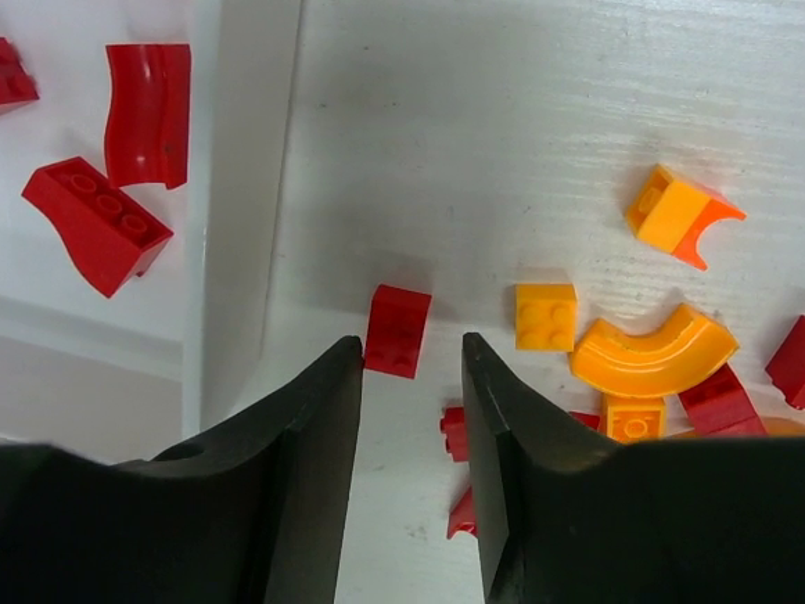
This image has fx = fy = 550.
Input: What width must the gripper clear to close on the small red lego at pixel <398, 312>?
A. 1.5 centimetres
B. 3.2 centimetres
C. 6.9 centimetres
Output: A
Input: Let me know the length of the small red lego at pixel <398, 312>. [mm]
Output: 24 millimetres
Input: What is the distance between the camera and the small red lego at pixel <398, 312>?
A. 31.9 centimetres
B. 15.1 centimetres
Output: B
